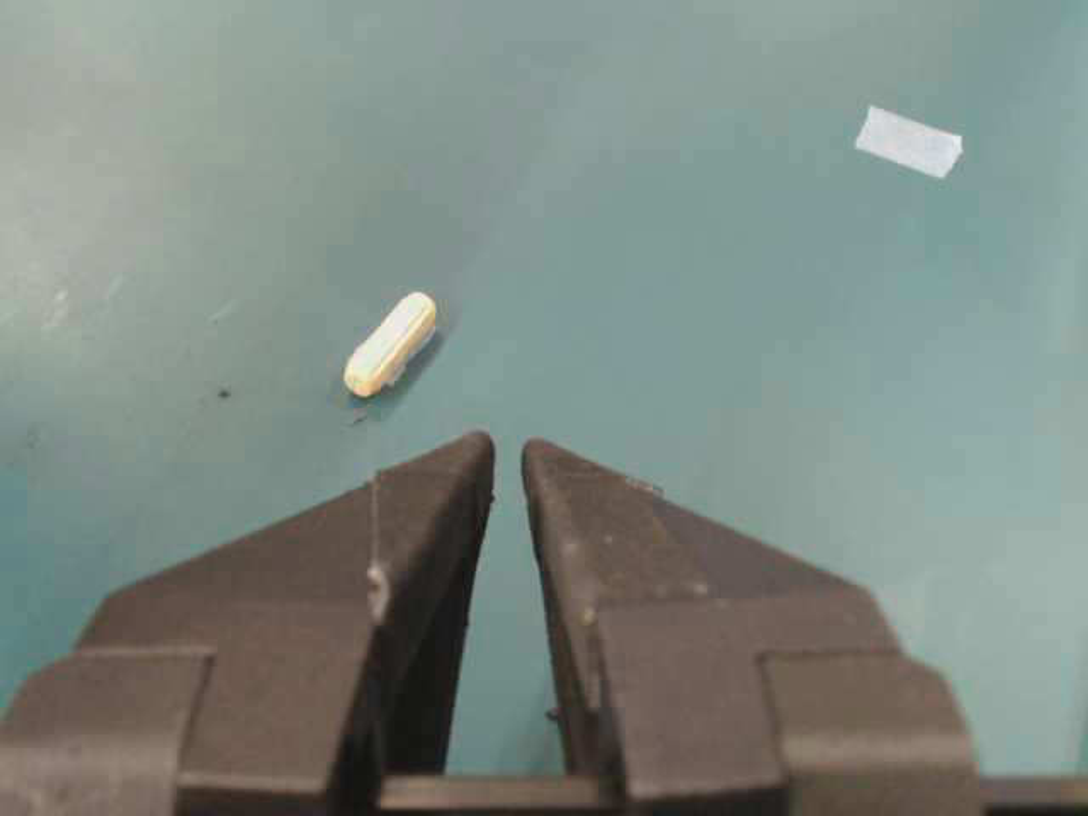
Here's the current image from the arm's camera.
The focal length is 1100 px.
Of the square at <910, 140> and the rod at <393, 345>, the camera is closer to the rod.
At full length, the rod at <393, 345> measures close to 27 millimeters.
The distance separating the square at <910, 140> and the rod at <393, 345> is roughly 159 millimeters.
